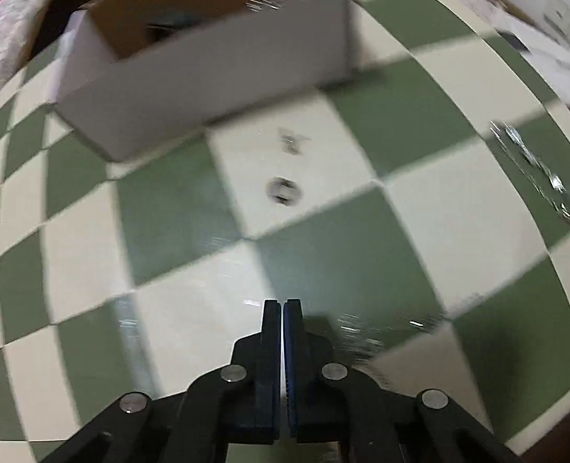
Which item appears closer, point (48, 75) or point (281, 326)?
point (281, 326)

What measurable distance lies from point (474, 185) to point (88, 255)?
0.785 feet

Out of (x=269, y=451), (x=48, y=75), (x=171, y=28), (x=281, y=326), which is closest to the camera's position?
(x=281, y=326)

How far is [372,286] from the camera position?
5.93 inches

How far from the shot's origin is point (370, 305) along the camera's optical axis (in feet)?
0.48

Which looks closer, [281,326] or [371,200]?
[281,326]

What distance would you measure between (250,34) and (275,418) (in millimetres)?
162

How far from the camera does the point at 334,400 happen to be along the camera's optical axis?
0.234 ft

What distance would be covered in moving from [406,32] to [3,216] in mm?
380

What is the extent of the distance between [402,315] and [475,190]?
0.265ft

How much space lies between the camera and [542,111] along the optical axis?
0.16m

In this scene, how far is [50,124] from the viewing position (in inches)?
9.22

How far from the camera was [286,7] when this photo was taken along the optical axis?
0.425 ft

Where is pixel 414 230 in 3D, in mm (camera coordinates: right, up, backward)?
(66, 0, -155)

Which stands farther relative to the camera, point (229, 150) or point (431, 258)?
point (229, 150)

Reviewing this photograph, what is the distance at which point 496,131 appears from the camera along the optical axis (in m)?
0.16

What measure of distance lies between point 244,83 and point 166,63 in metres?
0.05

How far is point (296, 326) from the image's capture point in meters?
0.10

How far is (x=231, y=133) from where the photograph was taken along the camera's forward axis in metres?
0.19

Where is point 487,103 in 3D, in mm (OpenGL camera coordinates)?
(135, 84, -170)

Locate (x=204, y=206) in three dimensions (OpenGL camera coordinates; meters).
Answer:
(-0.046, 0.014, -0.178)

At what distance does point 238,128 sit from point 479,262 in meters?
0.16

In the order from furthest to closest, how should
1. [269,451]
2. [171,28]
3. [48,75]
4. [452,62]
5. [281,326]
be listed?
[48,75] > [452,62] > [171,28] > [269,451] > [281,326]
